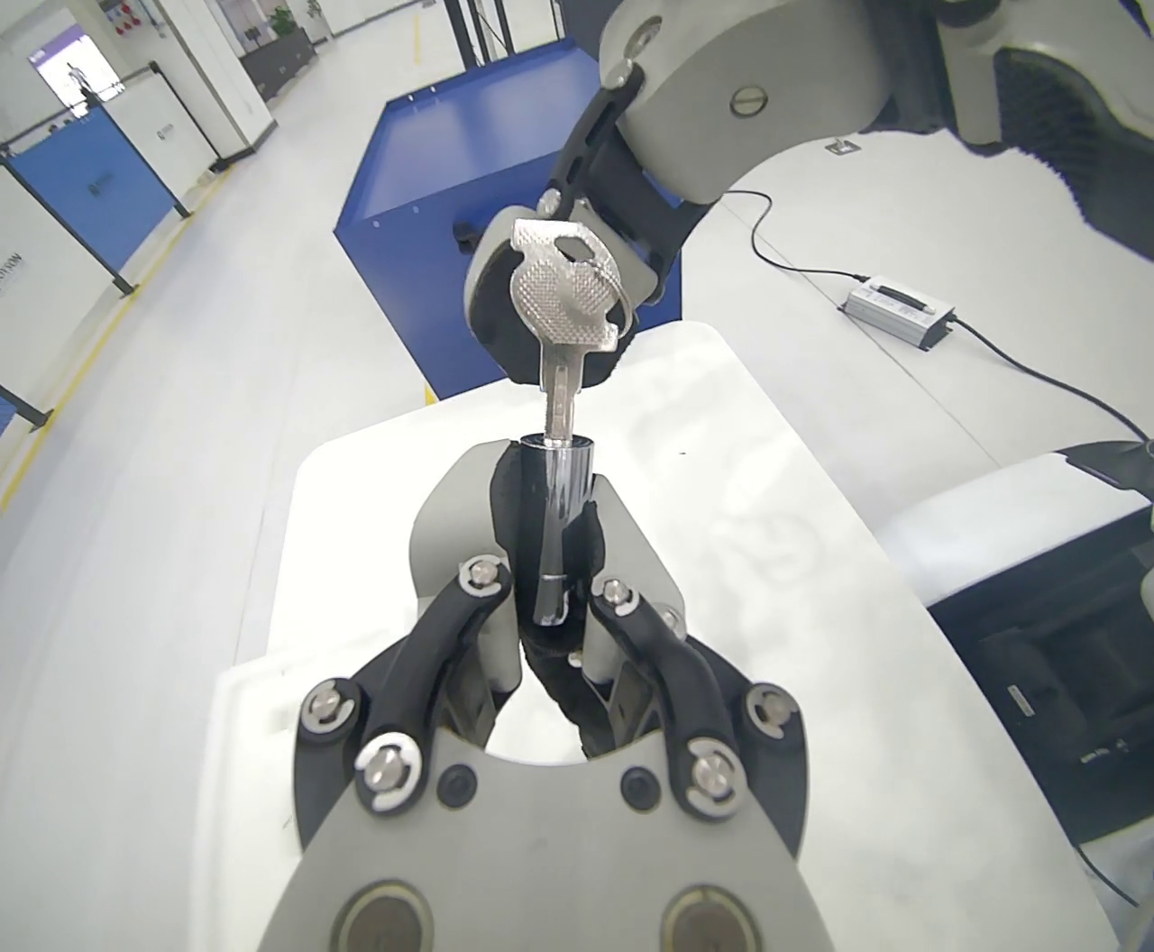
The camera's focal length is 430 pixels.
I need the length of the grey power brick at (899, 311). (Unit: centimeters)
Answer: 28.5 cm.
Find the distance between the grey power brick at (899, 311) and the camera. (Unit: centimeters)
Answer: 119.5 cm.
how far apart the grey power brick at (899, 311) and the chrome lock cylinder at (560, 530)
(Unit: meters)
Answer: 1.557 m.
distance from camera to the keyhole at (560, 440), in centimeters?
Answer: 11.4 cm.
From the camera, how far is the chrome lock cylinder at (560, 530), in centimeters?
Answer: 11.6 cm.
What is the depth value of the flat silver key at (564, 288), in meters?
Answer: 0.101 m.
